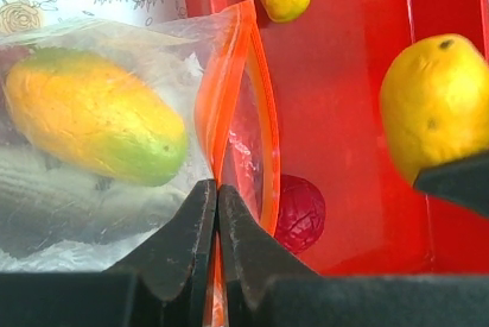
The longest measurement of the mango located at (78, 106) is around 110 millimetres.
The mango located at (78, 106) measures 61 millimetres across.
The estimated depth of the mango located at (78, 106) from the camera is 249 millimetres.
